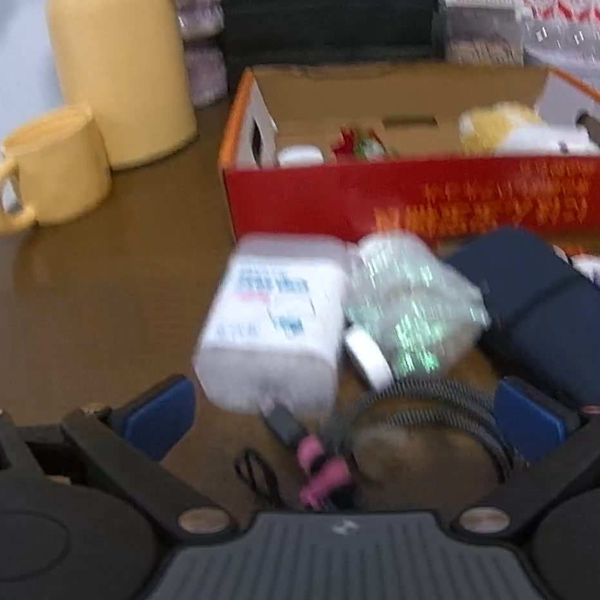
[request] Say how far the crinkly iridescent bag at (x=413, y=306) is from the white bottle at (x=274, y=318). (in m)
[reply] Approximately 0.061 m.
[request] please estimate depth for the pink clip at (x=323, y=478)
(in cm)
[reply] 16.9 cm or so.
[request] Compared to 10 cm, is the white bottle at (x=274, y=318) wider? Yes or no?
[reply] No.
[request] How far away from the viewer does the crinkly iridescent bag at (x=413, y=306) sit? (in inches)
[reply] 8.1 in or so.
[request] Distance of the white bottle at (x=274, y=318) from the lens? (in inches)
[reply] About 8.2 in.
